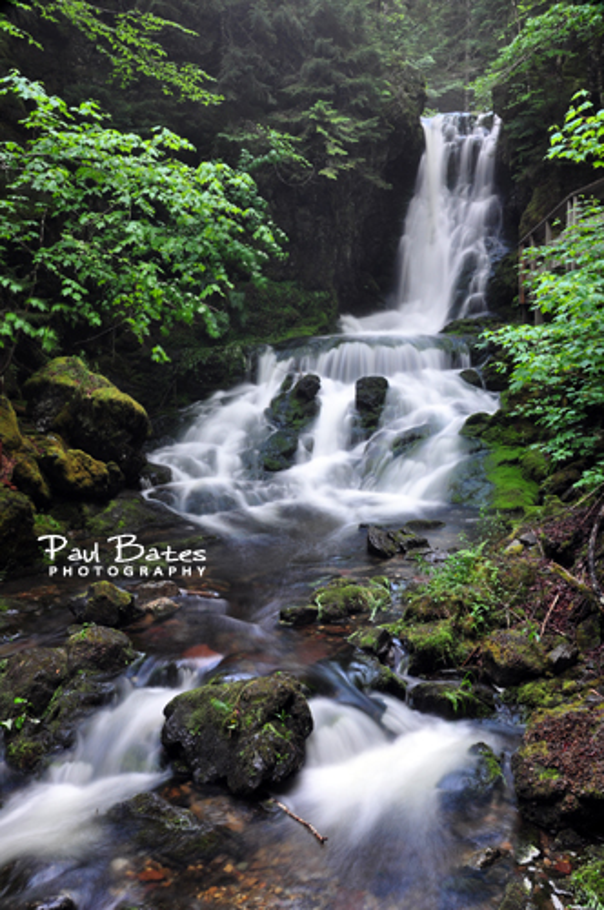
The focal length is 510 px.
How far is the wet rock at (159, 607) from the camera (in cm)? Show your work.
Opposite edges: (146, 611), (174, 600)
True span ≈ 33.4 cm
Span in pixels = √((174 − 146)² + (611 − 600)²) = 30 px
Distance from the camera = focal length × true span ÷ span in pixels = 510 × 33.4 ÷ 30 = 567.8 cm
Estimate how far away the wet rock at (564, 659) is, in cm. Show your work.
Opposite edges: (549, 668), (575, 646)
True span ≈ 23.9 cm
Span in pixels = √((575 − 549)² + (668 − 646)²) = 34 px
Distance from the camera = focal length × true span ÷ span in pixels = 510 × 23.9 ÷ 34 = 358.5 cm
